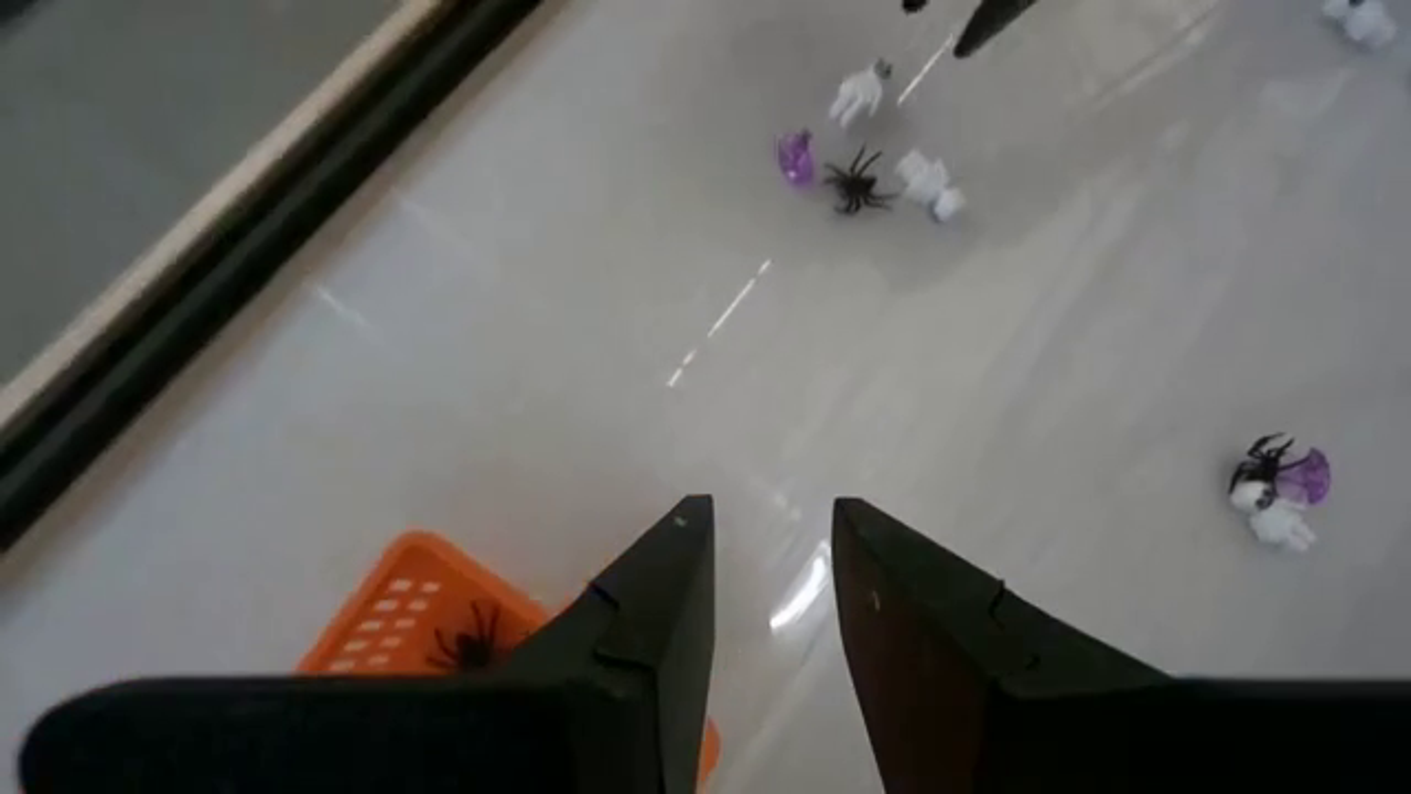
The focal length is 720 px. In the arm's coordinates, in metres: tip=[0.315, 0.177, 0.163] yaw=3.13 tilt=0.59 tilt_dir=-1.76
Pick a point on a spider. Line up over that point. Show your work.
Spider: at (466, 642)
Where the gripper would land: (688, 556)
Offset right in the image ≈ -0.079 m
Offset up in the image ≈ -0.030 m
Image right, in the arm's axes = (cos(yaw), sin(yaw)) = (cos(3.13), sin(3.13)) = (-1.000, 0.012)
Image up, in the arm's axes = (-sin(yaw), cos(yaw)) = (-0.012, -1.000)
Move = offset right × image right + offset up × image up = -0.079 × (-1.000, 0.012) + (-0.030) × (-0.012, -1.000) = (0.079, 0.029) m
New position = tip + move = (0.315, 0.177) + (0.079, 0.029) = (0.394, 0.206) m
Length of the move = √(0.079² + 0.029²) = 0.084 m
Lined up to begin with (within 0.02 m)? 0.084 ≥ 0.02, so no
